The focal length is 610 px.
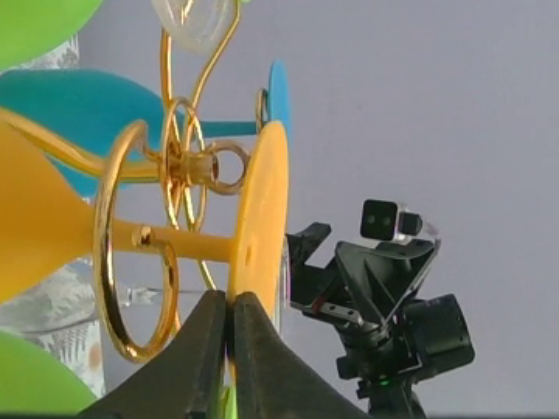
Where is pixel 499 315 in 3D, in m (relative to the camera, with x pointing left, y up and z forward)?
(-0.298, -0.145, 0.836)

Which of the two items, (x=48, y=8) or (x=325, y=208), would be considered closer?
(x=48, y=8)

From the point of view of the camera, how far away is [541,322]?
82.9 centimetres

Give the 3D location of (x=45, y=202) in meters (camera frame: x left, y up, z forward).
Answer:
(0.062, 0.002, 0.155)

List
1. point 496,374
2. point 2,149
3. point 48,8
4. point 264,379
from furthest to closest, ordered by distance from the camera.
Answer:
point 496,374
point 48,8
point 2,149
point 264,379

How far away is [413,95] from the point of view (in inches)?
32.32

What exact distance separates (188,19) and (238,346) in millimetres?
105

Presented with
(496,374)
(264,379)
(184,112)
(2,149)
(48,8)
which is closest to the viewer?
(264,379)

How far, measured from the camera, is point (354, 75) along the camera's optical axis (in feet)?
2.718

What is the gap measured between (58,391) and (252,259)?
118mm

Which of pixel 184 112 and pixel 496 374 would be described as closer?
pixel 184 112

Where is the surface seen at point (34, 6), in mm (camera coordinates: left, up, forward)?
(114, 94, 274)

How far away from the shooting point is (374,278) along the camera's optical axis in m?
0.511

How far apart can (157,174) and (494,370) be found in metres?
0.741

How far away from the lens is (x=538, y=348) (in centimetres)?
83.4

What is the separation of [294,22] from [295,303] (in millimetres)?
434

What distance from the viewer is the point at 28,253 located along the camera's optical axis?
0.500 ft

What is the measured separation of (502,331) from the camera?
0.838 metres

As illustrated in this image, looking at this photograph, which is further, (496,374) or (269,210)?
(496,374)

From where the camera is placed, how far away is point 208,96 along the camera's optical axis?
2.821 ft

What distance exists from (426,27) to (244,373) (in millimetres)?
788

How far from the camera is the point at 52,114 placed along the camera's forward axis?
345 millimetres

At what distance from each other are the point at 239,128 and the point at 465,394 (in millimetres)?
652
